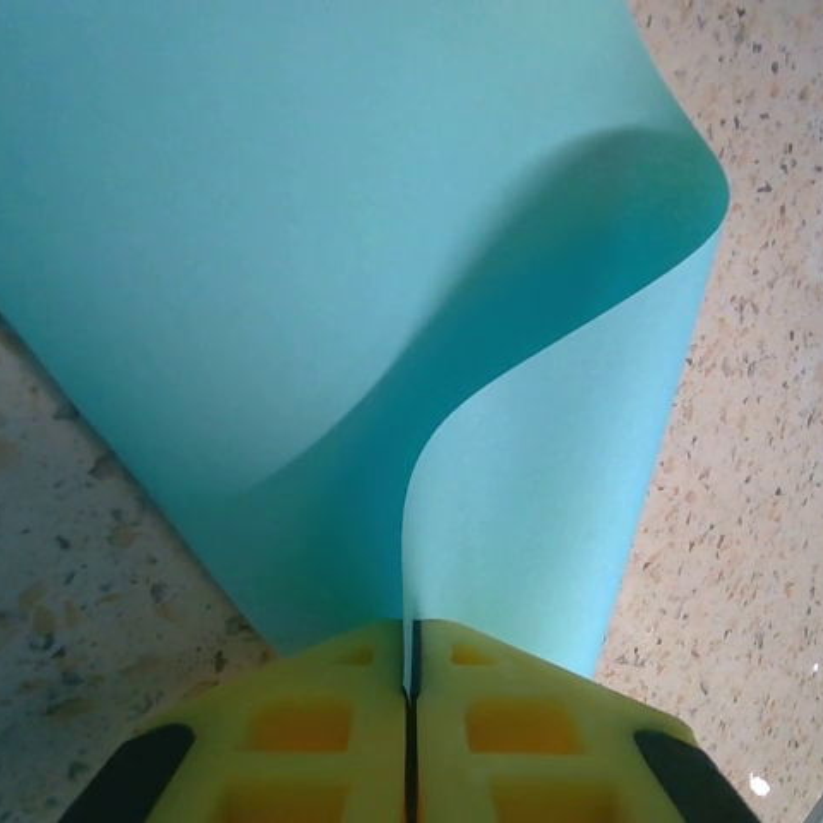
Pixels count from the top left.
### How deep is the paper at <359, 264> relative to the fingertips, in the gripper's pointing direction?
Along where the gripper points, the separation between its tips and the paper at <359, 264> is 1.8 cm.

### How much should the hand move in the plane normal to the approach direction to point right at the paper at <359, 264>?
To line the gripper up with the paper at <359, 264> in its own frame, it should move 0.7 cm to the left and 5.0 cm up.

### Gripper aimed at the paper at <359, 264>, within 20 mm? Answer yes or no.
no

